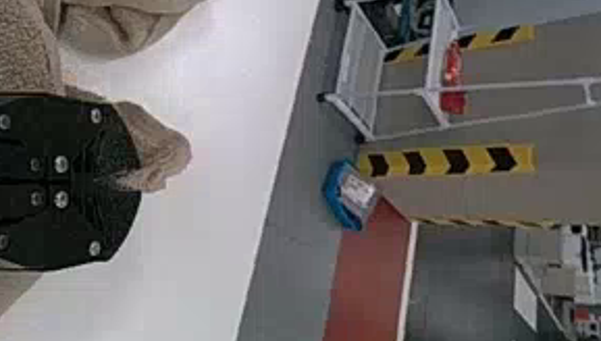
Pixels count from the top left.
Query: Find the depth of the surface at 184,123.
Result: ~34.6cm
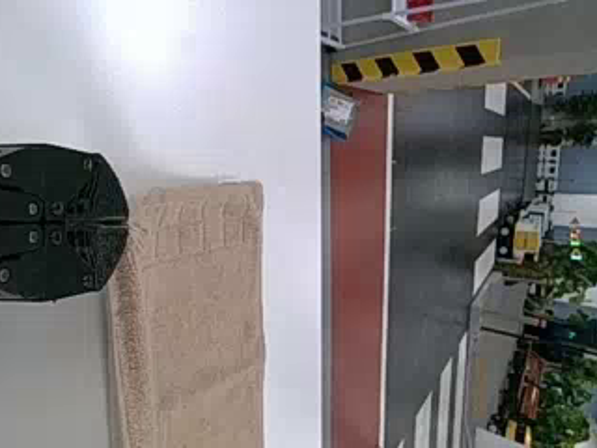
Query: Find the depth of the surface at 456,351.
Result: ~569.3cm
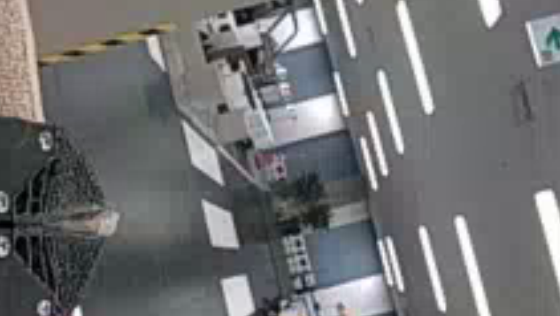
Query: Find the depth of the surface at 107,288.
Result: ~322.0cm
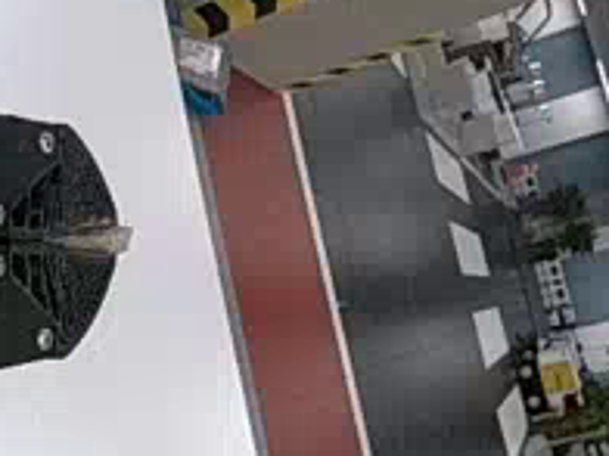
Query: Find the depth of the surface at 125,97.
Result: ~48.4cm
